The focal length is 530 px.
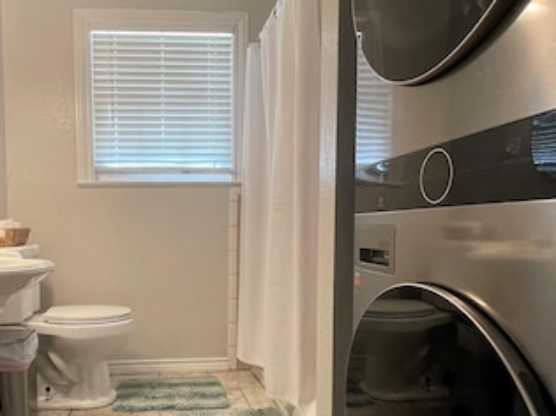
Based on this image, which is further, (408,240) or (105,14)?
(105,14)

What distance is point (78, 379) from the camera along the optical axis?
2359mm

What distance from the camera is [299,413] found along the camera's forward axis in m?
2.08

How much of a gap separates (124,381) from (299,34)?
1948 millimetres

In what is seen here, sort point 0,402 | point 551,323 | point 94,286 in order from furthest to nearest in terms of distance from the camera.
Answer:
point 94,286
point 0,402
point 551,323

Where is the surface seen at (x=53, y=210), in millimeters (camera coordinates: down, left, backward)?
(10, 1236, -2776)

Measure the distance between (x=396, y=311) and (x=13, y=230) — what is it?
1.90m

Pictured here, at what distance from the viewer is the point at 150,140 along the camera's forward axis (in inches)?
117

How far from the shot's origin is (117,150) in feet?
9.59

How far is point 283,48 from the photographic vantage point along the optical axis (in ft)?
7.07

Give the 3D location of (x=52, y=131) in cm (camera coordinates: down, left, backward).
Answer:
(-42, 124, -279)

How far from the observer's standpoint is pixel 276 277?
213cm

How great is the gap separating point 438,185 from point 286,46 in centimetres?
144

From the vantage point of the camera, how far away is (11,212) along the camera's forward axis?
2.71 m

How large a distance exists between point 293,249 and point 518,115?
1.34 m

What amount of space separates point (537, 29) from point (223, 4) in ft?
8.60

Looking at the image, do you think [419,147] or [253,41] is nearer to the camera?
[419,147]

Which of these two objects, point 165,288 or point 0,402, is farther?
point 165,288

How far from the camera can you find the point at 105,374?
2.41m

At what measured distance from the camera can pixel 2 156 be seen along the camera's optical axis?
2.66 m

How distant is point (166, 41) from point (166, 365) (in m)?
1.82

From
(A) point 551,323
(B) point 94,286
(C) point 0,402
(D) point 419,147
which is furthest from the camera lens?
(B) point 94,286

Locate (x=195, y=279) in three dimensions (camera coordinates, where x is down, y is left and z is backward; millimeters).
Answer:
(408, 478, -2959)
